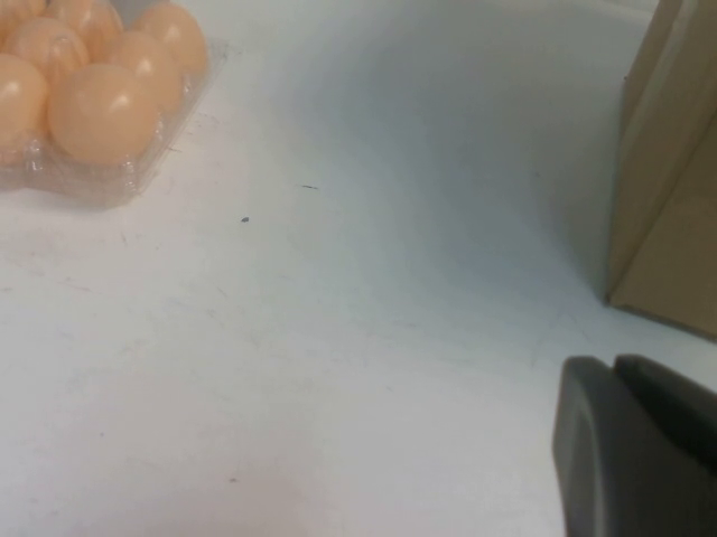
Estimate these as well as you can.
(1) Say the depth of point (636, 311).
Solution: Estimated at 314 mm.
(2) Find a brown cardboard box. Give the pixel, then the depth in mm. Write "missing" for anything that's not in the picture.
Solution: (672, 167), 284 mm
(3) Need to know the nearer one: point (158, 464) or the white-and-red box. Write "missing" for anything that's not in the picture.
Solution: missing
